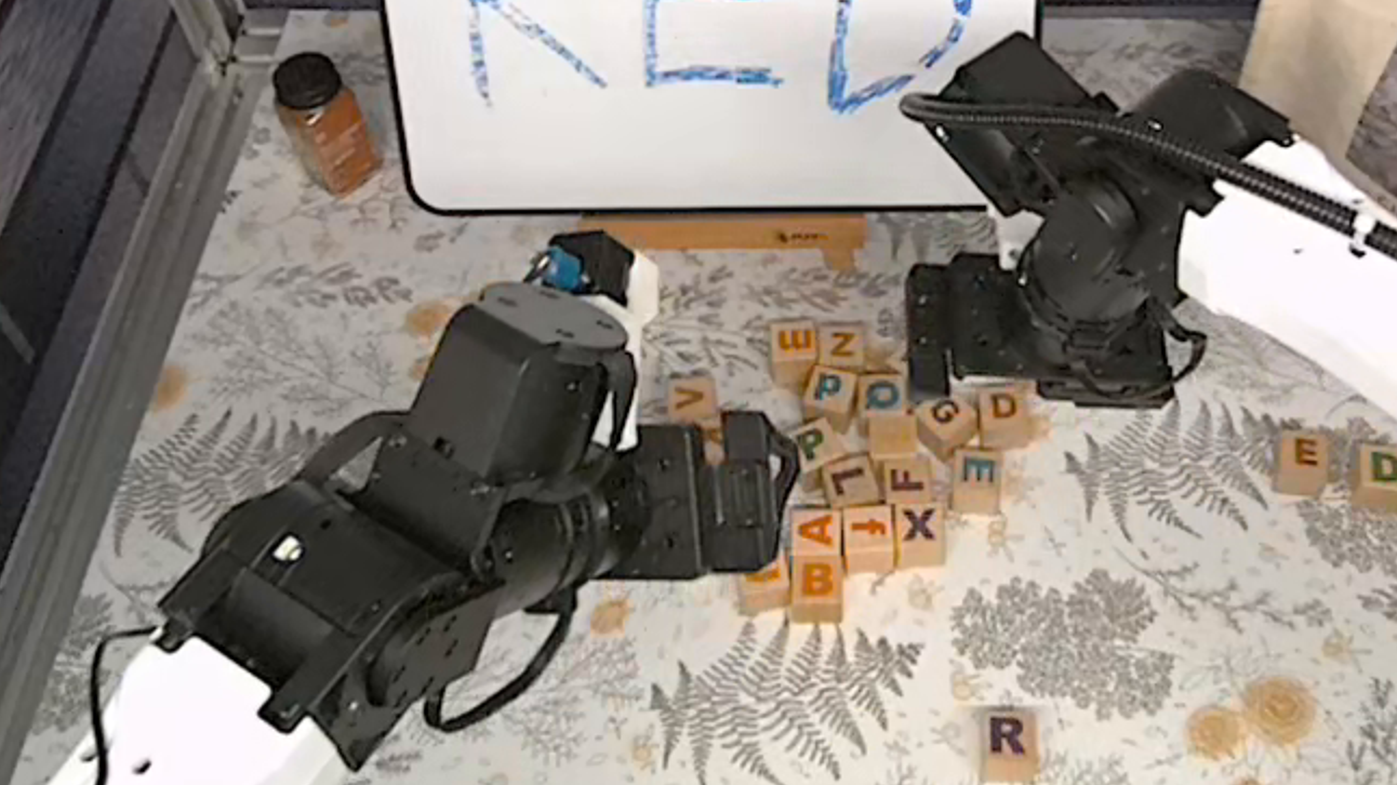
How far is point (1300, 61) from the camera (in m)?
1.043
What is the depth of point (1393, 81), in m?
0.985
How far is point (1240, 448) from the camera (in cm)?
99.7
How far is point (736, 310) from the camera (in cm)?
106.5
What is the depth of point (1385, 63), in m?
0.982
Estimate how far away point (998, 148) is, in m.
0.703
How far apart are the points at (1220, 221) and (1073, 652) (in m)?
0.419
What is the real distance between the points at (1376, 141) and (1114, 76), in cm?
24.5
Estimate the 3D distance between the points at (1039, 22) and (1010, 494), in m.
0.297
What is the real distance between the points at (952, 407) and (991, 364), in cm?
23.2
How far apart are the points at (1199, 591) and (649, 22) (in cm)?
48.5
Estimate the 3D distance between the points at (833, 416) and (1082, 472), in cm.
16.0
